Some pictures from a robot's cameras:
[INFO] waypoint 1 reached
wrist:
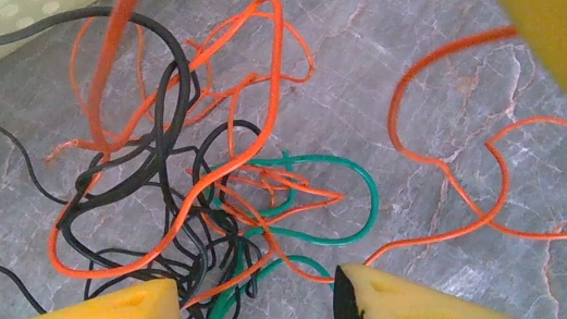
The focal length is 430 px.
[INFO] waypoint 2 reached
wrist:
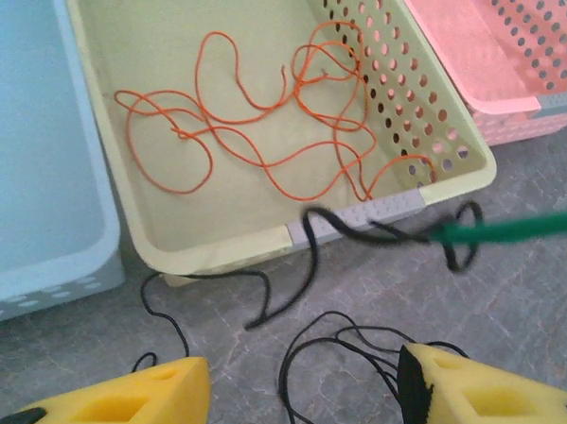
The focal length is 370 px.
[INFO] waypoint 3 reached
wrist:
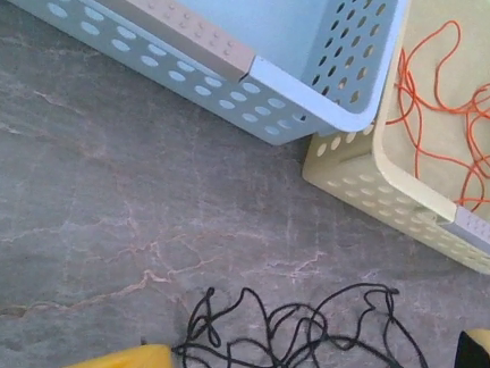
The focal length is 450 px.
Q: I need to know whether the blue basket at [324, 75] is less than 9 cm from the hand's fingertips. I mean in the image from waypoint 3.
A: No.
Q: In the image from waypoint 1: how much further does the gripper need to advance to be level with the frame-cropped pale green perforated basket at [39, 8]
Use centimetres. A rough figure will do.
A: 14
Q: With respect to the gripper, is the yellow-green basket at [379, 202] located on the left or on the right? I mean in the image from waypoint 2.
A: right
